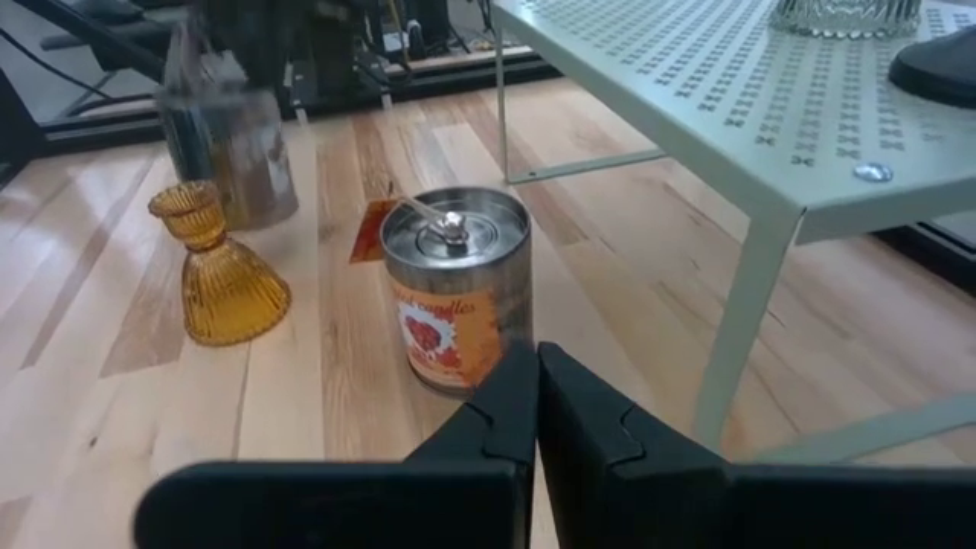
Query: Quick check: the tin at 459,256 wider than 3 cm?
Result: Yes
Query: From the image, estimate how long the tin at 459,256 really is. (in cm)
Result: Roughly 11.0 cm
